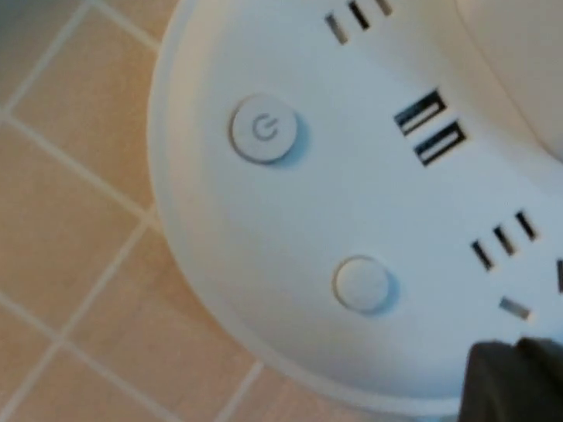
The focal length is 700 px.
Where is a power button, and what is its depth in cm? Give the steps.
Location: (264, 120)
Opposite edges: (234, 115), (293, 145)
Span in pixels = √((293 − 234)² + (145 − 115)²) = 66 px
True span ≈ 1.5 cm
Depth = focal length × true span ÷ span in pixels = 700 × 1.5 ÷ 66 = 15.9 cm
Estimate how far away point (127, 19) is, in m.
0.194
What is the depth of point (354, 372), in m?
0.163
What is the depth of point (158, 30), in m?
0.194
